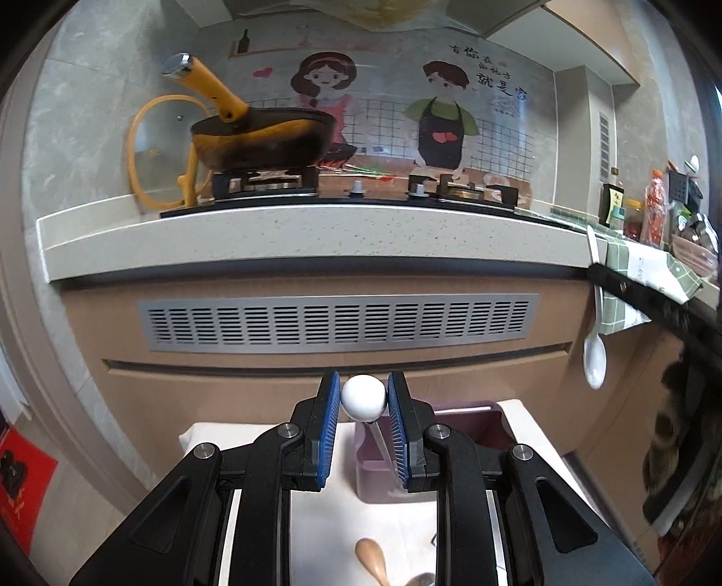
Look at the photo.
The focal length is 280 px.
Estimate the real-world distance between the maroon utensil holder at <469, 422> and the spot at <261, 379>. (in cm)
29.4 centimetres.

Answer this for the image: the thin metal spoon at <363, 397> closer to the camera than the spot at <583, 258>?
Yes.

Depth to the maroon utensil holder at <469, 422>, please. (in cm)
31.6 centimetres.

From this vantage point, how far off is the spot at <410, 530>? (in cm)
25.3 centimetres.

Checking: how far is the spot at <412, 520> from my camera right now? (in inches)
10.5 inches.

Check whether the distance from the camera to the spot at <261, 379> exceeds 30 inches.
No.

